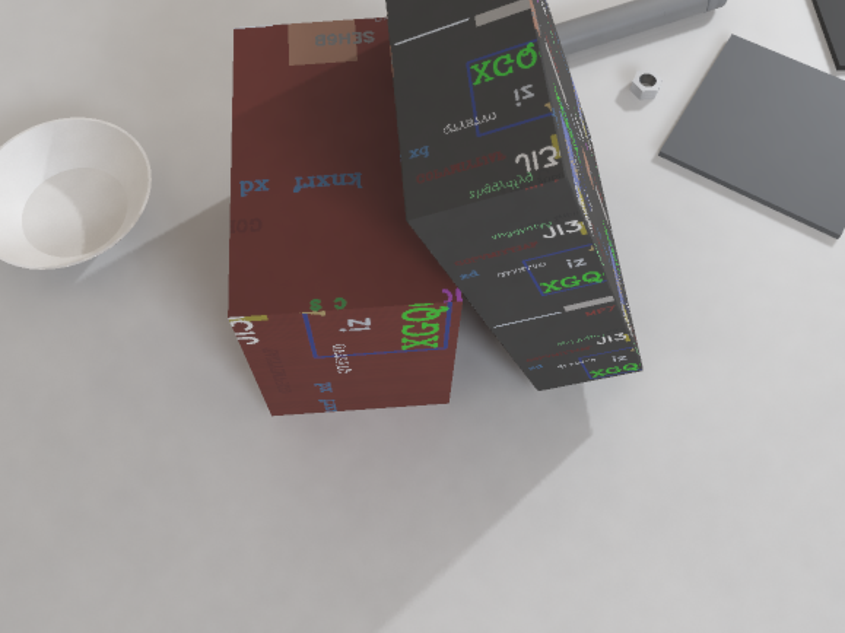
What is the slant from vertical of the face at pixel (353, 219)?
90 deg

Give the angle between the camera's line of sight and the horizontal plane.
65 deg

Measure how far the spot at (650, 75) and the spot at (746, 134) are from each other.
54 mm

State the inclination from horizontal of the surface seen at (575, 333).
90 deg

